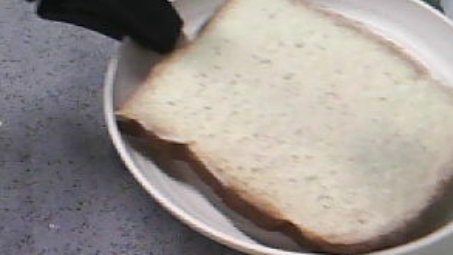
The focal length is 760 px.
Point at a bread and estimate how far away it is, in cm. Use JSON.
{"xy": [323, 133], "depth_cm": 36.2}
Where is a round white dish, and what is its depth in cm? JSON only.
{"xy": [422, 31], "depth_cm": 41.1}
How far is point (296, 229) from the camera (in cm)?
34.0
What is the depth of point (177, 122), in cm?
37.8
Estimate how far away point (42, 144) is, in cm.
51.3
